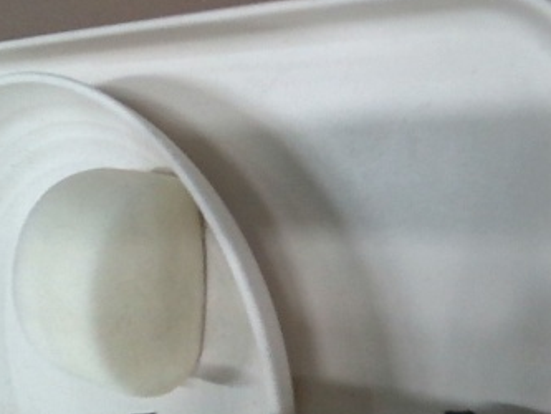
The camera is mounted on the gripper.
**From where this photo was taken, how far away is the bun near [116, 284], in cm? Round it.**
About 15 centimeters

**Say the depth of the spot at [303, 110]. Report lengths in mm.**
About 172 millimeters

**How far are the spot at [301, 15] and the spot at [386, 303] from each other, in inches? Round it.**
About 3 inches

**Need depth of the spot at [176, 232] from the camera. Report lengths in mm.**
About 172 millimeters

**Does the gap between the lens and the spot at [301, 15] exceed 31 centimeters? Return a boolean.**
False

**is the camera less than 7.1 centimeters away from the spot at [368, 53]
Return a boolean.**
False

